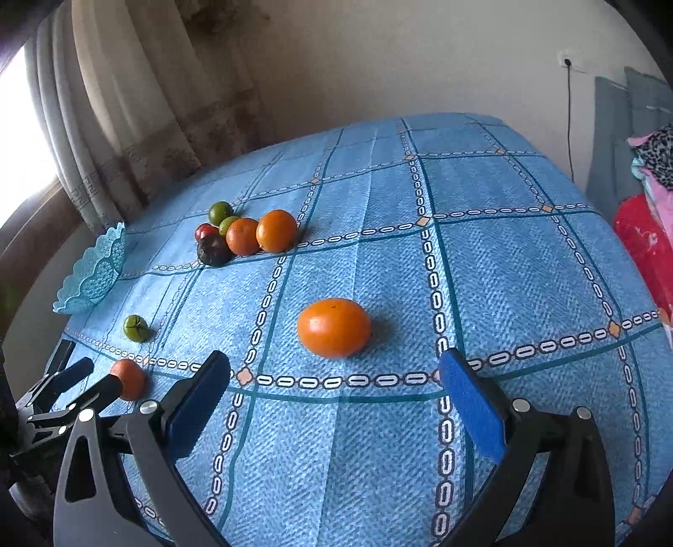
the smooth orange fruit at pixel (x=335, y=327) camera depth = 13 centimeters
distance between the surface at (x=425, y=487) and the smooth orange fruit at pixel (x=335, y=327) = 9 centimeters
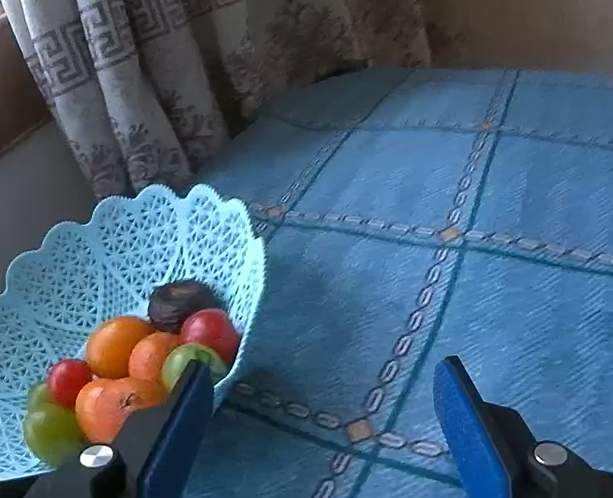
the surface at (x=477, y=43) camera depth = 97 centimeters
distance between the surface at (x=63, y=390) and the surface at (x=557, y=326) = 25 centimeters
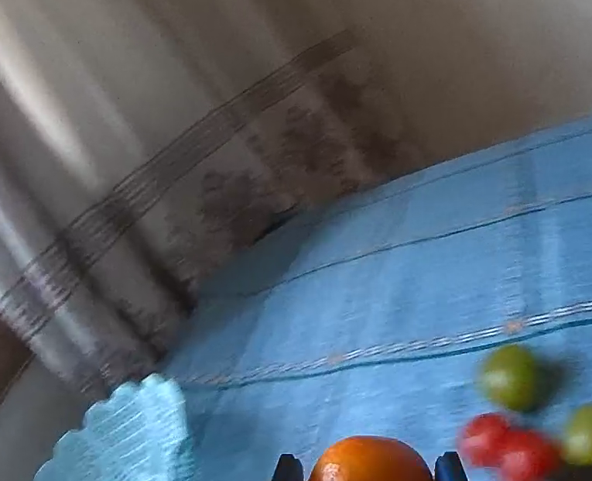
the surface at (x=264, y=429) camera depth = 31 centimeters
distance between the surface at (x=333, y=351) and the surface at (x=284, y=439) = 8 centimeters
